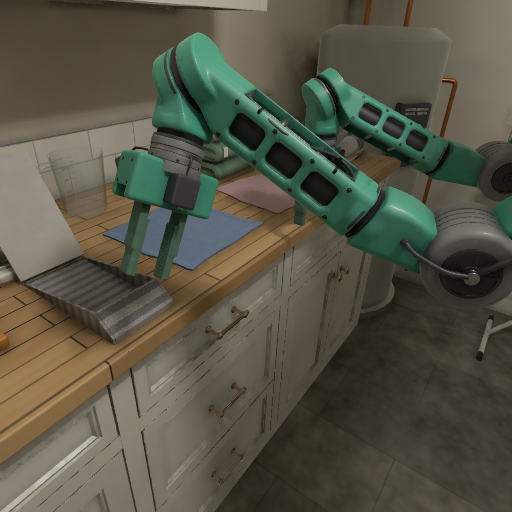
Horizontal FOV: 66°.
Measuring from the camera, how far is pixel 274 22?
1.580m

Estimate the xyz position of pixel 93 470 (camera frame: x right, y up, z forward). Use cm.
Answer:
(-26.7, -35.2, 65.0)

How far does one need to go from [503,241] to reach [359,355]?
1.555 m

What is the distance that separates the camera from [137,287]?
2.351 ft

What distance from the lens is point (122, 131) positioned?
1.148 meters

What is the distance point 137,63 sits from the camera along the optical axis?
113.4 centimetres

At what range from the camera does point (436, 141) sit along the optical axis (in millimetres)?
762

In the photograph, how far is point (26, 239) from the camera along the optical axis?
0.730m

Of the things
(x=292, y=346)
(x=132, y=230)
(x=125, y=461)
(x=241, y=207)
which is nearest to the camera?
(x=132, y=230)

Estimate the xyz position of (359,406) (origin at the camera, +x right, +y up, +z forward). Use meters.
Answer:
(0.422, -0.614, 1.614)

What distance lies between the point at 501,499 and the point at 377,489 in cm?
40.8

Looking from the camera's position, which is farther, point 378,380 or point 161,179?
point 378,380

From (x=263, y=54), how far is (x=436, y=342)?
5.100 ft

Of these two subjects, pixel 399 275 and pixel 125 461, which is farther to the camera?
pixel 399 275

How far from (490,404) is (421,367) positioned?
11.57 inches

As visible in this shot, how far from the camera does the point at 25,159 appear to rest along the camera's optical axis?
0.762 m

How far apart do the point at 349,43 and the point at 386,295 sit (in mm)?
1281

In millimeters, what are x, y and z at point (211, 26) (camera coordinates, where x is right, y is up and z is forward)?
(-148, 764, 1317)

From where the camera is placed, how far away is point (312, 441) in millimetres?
1471

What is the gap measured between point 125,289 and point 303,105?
5.162 ft

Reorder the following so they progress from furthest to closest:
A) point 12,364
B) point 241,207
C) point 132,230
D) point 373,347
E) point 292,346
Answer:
point 373,347 > point 292,346 > point 241,207 > point 12,364 > point 132,230

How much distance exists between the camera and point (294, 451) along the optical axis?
1434 millimetres

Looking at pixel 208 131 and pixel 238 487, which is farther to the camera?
pixel 238 487
